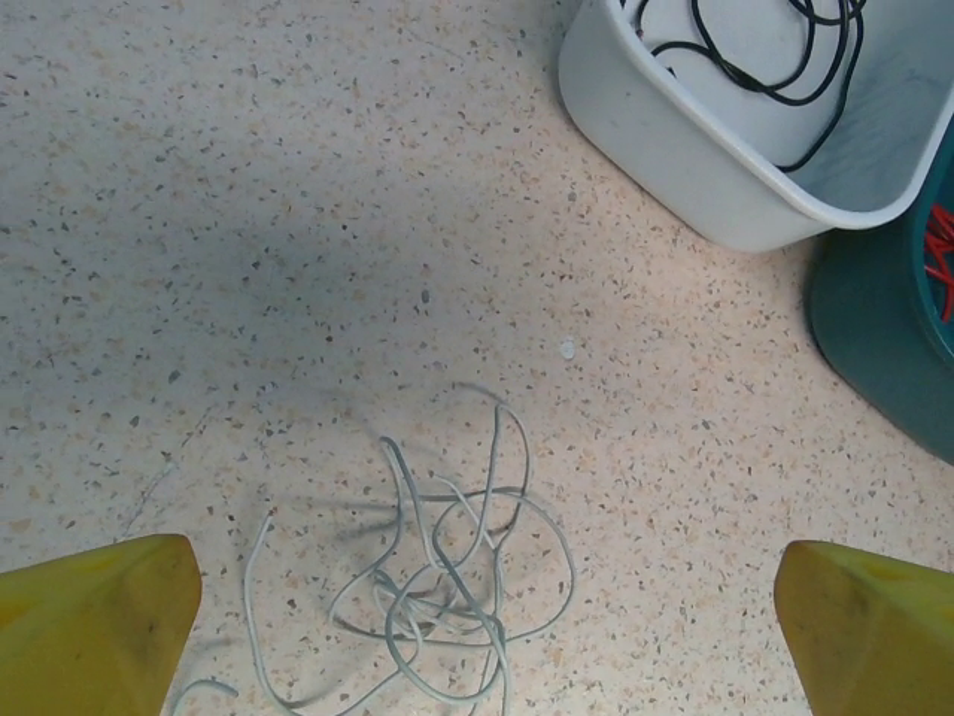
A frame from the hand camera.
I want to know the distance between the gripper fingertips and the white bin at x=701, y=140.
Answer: 189 mm
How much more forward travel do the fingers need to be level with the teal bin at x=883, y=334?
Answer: 155 mm
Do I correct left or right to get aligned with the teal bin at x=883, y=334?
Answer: Right
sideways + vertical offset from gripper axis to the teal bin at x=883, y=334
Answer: Right by 167 mm and down by 29 mm
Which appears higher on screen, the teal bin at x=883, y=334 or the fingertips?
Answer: The teal bin at x=883, y=334
